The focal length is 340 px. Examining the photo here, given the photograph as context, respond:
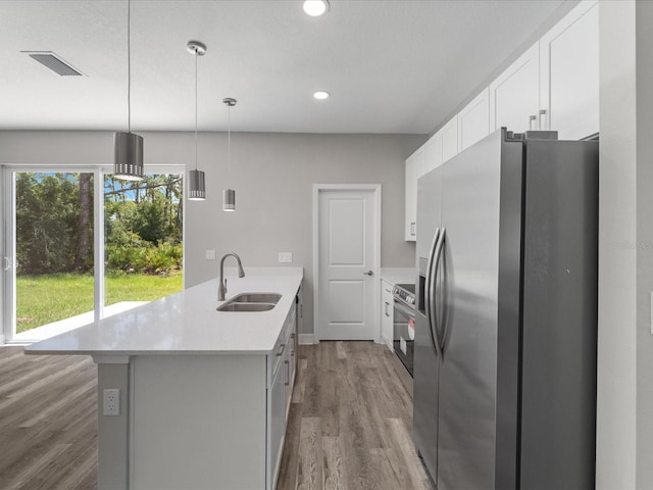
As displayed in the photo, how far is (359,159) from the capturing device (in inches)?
170

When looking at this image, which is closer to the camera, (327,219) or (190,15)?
(190,15)

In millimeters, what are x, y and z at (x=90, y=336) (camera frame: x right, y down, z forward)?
(-1094, 423, 1583)

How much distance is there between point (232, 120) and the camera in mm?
3854

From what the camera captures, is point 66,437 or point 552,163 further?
point 66,437

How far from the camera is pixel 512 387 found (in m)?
1.23

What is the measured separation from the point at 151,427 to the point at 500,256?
1.57 meters

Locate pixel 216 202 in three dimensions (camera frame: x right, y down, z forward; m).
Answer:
(-1.37, -0.53, 4.26)

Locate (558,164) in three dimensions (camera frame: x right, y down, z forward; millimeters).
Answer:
(843, -291, 1242)

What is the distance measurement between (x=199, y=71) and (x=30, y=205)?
319 cm

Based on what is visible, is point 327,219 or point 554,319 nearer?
point 554,319

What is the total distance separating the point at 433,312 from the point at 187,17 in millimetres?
2207

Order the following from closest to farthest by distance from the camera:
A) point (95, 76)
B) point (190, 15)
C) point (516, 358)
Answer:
1. point (516, 358)
2. point (190, 15)
3. point (95, 76)

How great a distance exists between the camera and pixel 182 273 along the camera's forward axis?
432 centimetres

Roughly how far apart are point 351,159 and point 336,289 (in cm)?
166

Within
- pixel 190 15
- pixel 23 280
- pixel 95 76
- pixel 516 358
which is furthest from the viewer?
pixel 23 280

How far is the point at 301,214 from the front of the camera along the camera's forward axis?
4312mm

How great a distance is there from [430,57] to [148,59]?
2073mm

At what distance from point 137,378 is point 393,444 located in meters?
1.58

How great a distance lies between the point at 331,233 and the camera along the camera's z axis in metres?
4.39

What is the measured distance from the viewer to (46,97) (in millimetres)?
3230

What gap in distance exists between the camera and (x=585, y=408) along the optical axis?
1237 millimetres

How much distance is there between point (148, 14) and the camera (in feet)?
6.66
